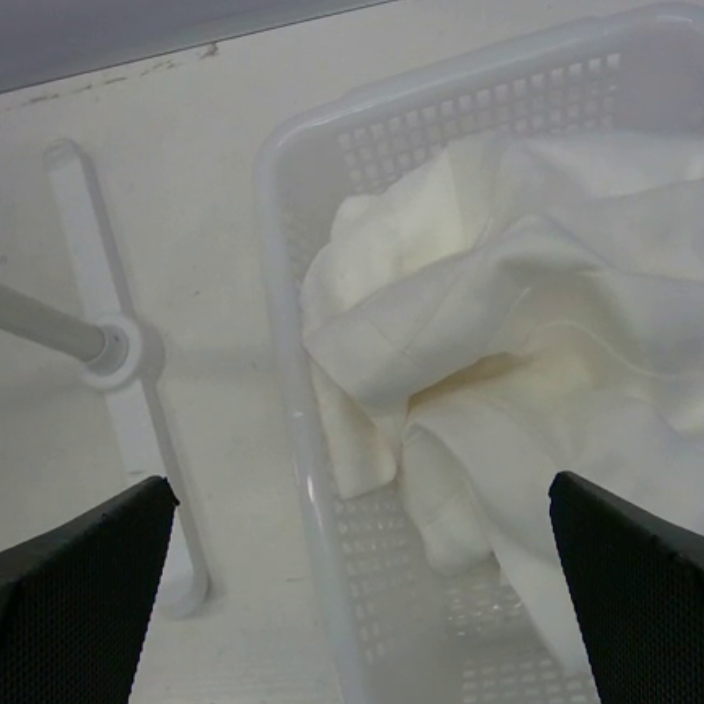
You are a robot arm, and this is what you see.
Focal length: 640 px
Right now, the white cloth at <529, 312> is 17.4 cm from the gripper tips.
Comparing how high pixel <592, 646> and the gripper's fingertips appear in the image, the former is lower.
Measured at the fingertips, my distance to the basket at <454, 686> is 23.4 cm.
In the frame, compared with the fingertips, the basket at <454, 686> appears lower.
